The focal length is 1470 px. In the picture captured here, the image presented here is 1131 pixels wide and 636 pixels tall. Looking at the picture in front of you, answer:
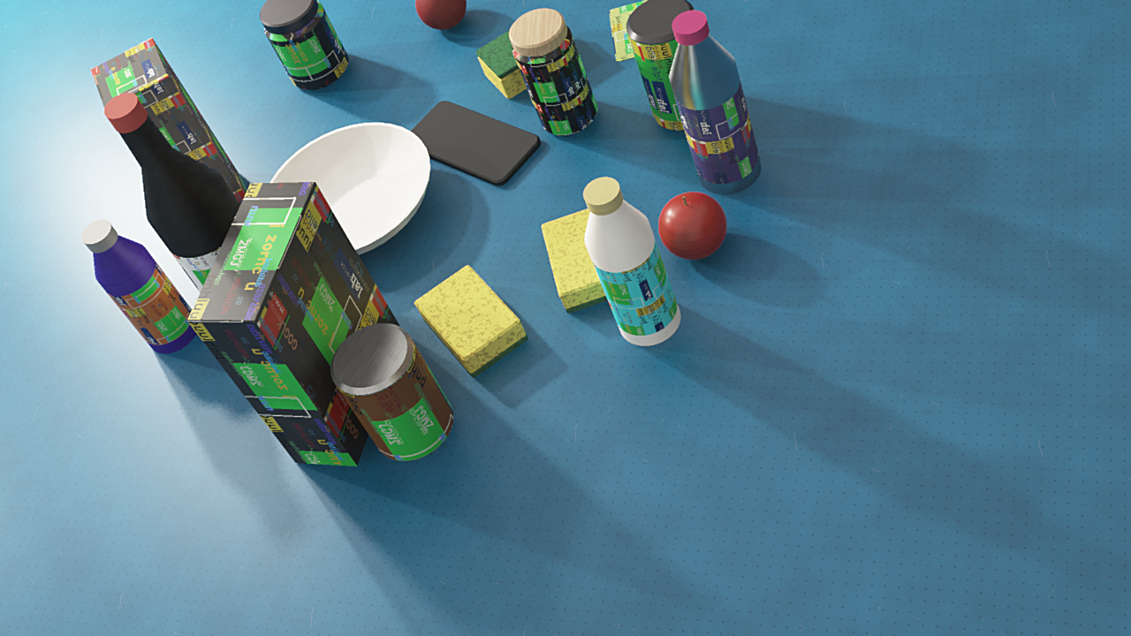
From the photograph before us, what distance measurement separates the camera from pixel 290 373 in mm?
1196

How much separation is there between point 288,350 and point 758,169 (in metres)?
0.477

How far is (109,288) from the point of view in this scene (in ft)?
4.529

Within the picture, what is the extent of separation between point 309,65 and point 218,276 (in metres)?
0.495

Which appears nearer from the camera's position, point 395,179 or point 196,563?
point 196,563

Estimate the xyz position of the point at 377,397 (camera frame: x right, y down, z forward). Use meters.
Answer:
(-0.155, 0.066, 1.213)

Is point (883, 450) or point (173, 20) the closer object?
point (883, 450)

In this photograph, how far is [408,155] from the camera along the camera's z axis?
1.507 meters

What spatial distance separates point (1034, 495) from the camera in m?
1.106

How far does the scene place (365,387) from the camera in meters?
1.208

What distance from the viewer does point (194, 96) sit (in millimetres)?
1706

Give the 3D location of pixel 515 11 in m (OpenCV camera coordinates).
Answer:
(-0.056, -0.342, 1.641)

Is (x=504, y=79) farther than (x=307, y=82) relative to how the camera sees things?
No

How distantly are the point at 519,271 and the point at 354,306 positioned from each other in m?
0.177

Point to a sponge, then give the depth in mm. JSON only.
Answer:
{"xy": [471, 321], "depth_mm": 1332}

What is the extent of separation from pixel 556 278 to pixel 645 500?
0.243m

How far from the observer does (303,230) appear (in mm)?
1210

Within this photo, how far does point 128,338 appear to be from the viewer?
4.871ft
